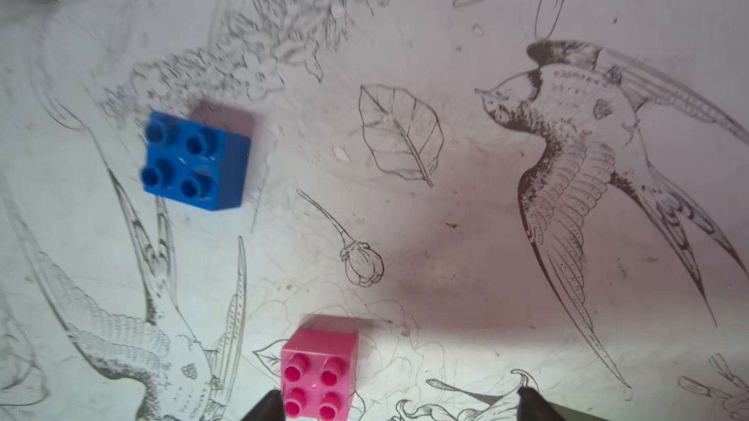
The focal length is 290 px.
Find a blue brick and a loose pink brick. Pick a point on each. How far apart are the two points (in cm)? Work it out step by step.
Blue brick: pixel (194, 159), depth ≈ 12.0 cm
Loose pink brick: pixel (318, 378), depth ≈ 12.9 cm
Difference in the image plane ≈ 10.0 cm
Depth difference = 12.9 - 12.0 = 0.9 cm
Straight-line distance = √(difference in the image plane² + depth difference²) = √(10.0² + 0.9²) = 10.0 cm
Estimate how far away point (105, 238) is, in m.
0.149
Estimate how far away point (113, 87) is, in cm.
13.6
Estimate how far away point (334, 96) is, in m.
0.132
